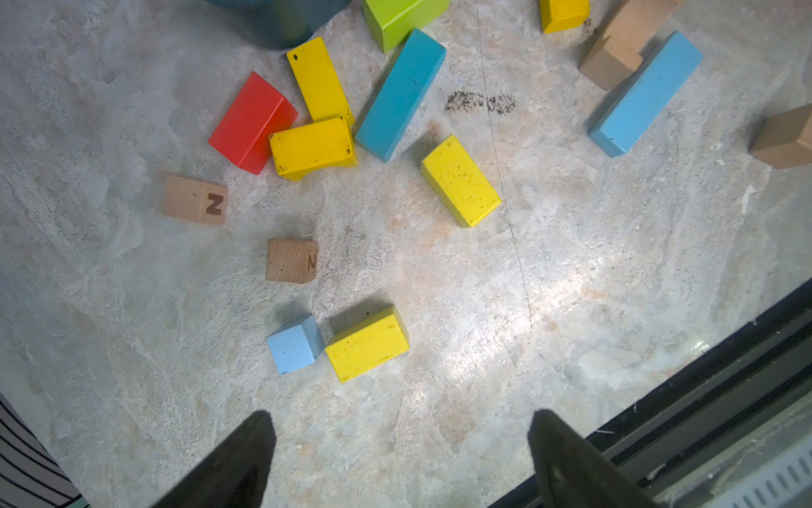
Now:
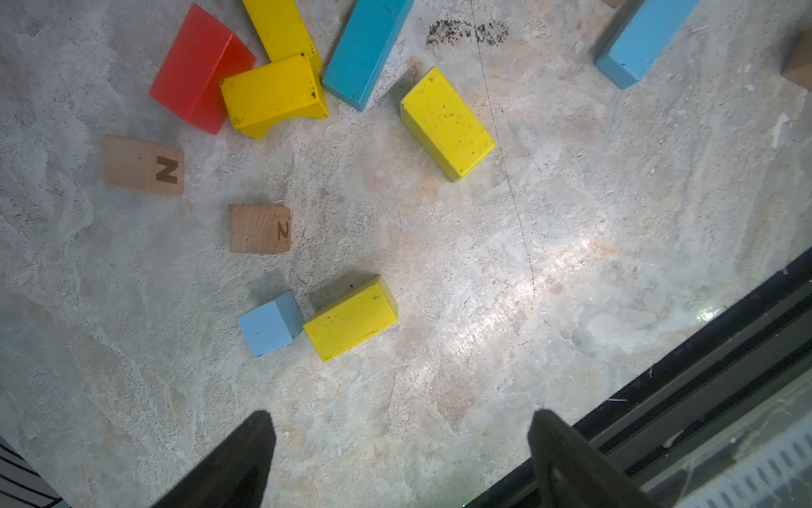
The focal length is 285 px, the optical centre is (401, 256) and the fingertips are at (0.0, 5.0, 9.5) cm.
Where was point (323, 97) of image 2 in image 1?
[354, 150]
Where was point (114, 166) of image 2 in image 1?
[171, 200]
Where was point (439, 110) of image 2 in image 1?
[454, 170]
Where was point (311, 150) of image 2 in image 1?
[340, 193]
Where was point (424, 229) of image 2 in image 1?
[435, 266]
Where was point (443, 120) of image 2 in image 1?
[457, 178]
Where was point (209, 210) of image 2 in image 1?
[246, 239]
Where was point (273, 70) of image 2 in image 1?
[315, 128]
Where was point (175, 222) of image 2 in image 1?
[215, 247]
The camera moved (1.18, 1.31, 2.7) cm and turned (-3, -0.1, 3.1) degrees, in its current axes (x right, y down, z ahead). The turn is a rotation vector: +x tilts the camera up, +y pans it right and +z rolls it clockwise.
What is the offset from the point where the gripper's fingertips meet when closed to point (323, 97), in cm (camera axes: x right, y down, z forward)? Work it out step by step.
Same point in image 1: (354, 150)
Lens distortion: small
Corrected for the turn = (354, 150) rotated by (3, 0.1, -3.1) degrees = (347, 135)
Disparity in y = 135 - 97 = 38 px
Pixels from centre = 135 - 256 = -121 px
Depth = (focal length · move down - pixels from centre · move ahead) / disparity = (285 · 1.31 - (-121) · 2.7) / 38 = (373.35 - (-326.7)) / 38 = 700.05 / 38 = 18.4 cm
Right of the camera ≈ -5.1 cm
Down from the camera ≈ -9.6 cm
From the fingertips = (right, down, depth) - fingertips = (-5.1, -9.6, 18.4) - (0.0, 5.0, 9.5) = (-5.1, -14.6, 8.9) cm
Between the fingers? no
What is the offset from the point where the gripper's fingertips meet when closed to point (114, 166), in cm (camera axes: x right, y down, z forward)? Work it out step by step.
Same point in image 1: (171, 200)
Lens distortion: small
Corrected for the turn = (171, 200) rotated by (3, 0.1, -3.1) degrees = (166, 197)
Disparity in x = 166 - 114 = 52 px
Pixels from centre = 166 - 401 = -235 px
Depth = (focal length · move right - pixels from centre · move ahead) / disparity = (285 · 1.18 - (-235) · 2.7) / 52 = (336.3 - (-634.5)) / 52 = 970.8 / 52 = 18.7 cm
Right of the camera ≈ -18.9 cm
Down from the camera ≈ -5.6 cm
From the fingertips = (right, down, depth) - fingertips = (-18.9, -5.6, 18.7) - (0.0, 5.0, 9.5) = (-18.9, -10.6, 9.2) cm
Between the fingers? no
